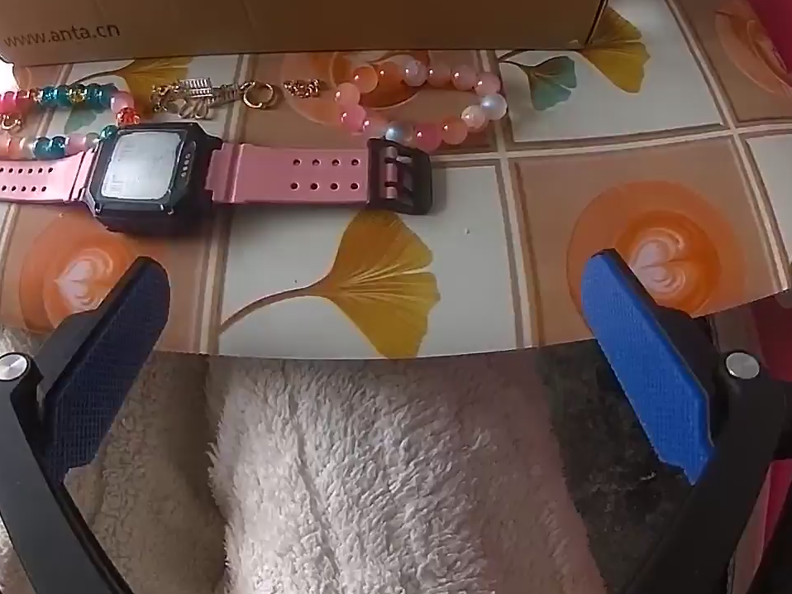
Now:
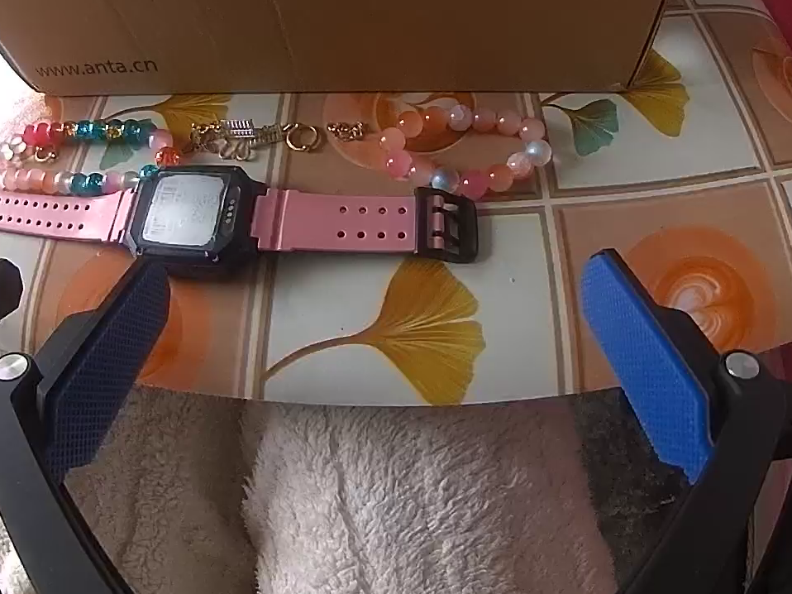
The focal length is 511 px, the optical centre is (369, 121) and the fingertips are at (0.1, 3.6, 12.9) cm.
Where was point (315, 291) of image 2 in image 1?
[269, 243]
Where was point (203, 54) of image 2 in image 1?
[164, 17]
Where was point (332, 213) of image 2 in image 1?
[286, 166]
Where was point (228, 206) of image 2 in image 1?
[184, 160]
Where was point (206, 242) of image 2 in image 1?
[161, 196]
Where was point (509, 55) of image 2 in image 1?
[467, 15]
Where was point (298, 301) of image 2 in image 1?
[253, 253]
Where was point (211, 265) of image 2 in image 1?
[166, 219]
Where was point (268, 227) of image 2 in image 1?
[222, 180]
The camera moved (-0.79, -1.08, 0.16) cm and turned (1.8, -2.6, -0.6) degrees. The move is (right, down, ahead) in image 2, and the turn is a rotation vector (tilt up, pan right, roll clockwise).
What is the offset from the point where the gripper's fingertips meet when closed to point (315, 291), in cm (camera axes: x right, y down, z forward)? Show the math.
In image 1: (269, 243)
Lens distortion: too large to triangulate
Depth ~ 16.2 cm
Right of the camera ~ -1.8 cm
Down from the camera ~ 5.6 cm
From the fingertips = (right, down, depth) - fingertips = (-1.8, 5.6, 16.2) - (0.1, 3.6, 12.9) = (-1.9, 2.0, 3.3) cm
Is that point where the fingertips would close? no
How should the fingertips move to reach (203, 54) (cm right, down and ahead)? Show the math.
In image 1: (164, 17)
Lens distortion: too large to triangulate
Depth ~ 19.8 cm
Right of the camera ~ -6.7 cm
Down from the camera ~ -2.7 cm
From the fingertips = (right, down, depth) - fingertips = (-6.7, -2.7, 19.8) - (0.1, 3.6, 12.9) = (-6.8, -6.3, 6.9) cm
Is that point where the fingertips would close? no
